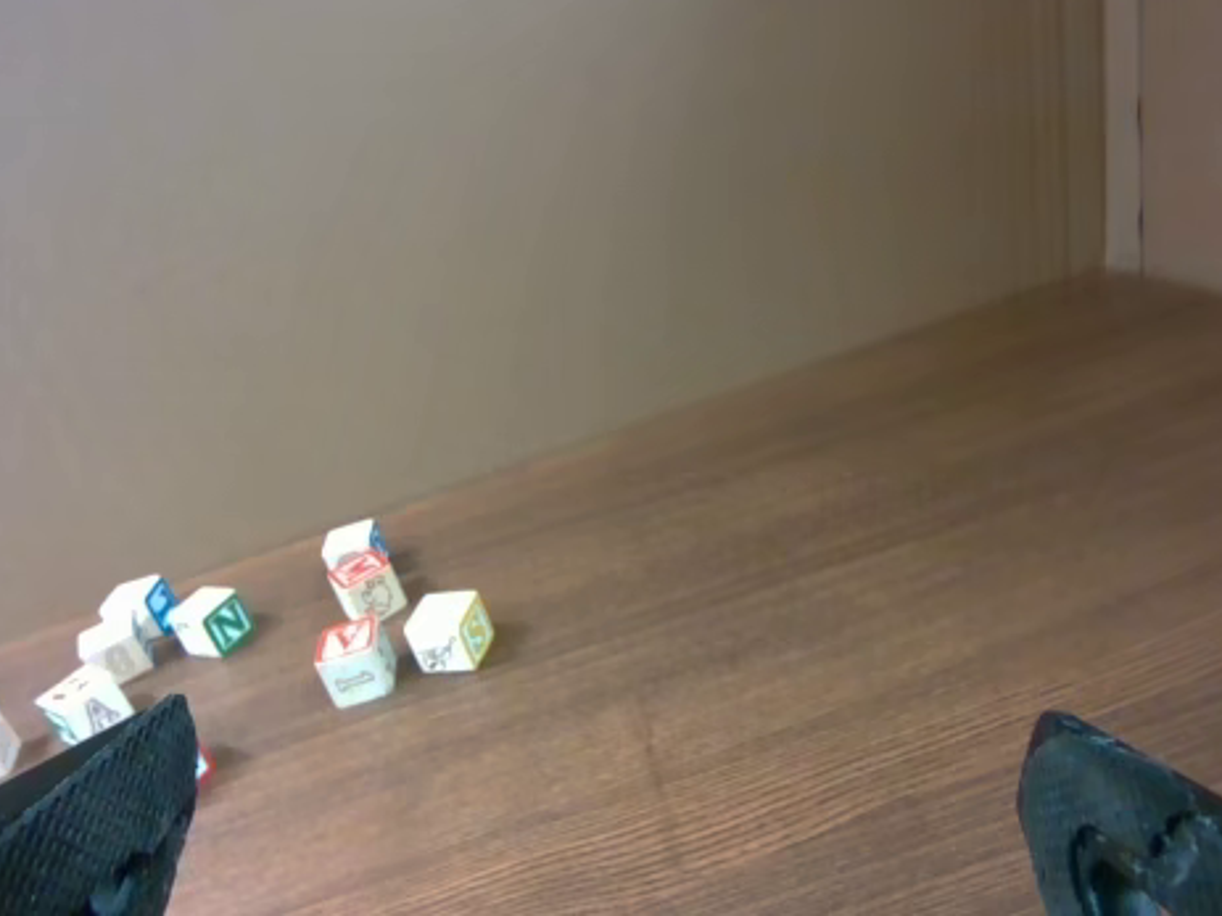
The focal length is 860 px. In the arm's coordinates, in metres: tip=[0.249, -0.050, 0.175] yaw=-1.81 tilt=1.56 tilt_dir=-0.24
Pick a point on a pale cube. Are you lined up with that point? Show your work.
Pale cube: pixel (450, 629)
Going straight down, the gripper lands: below the picture
Gap right in the picture: about -0.125 m
Gap up in the picture: about 0.273 m
Picture right, in the arm's axes = (cos(yaw), sin(yaw)) = (cos(-1.81), sin(-1.81)) = (-0.237, -0.972)
Picture up, in the arm's axes = (-sin(yaw), cos(yaw)) = (0.972, -0.237)
Move = gap right * picture right + gap up * picture up = -0.125 * (-0.237, -0.972) + 0.273 * (0.972, -0.237) = (0.295, 0.057) m
Target = tip + move = (0.249, -0.050) + (0.295, 0.057) = (0.544, 0.007) m
Length of the move = sqrt(0.295^2 + 0.057^2) = 0.300 m
Lined up (within 0.02 m)? 0.300 >= 0.02, so no
